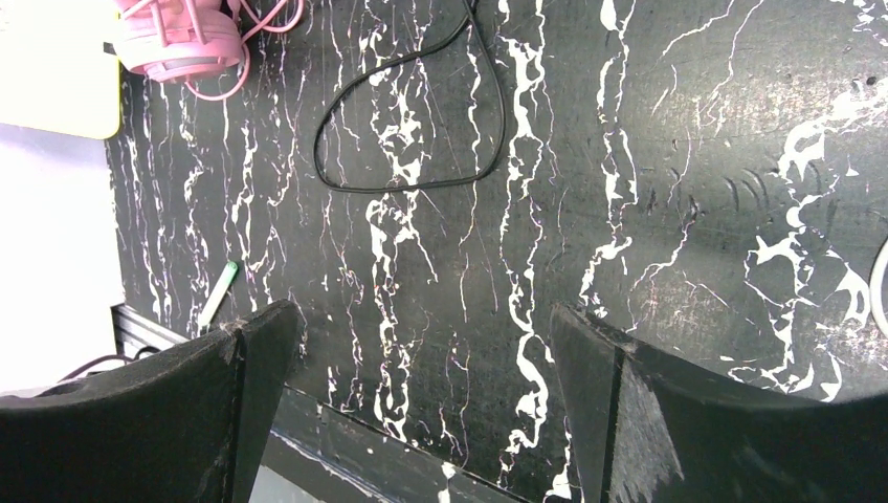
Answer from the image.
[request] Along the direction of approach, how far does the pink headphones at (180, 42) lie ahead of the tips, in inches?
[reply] 12 inches
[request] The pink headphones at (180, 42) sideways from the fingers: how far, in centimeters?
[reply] Left by 21 centimeters
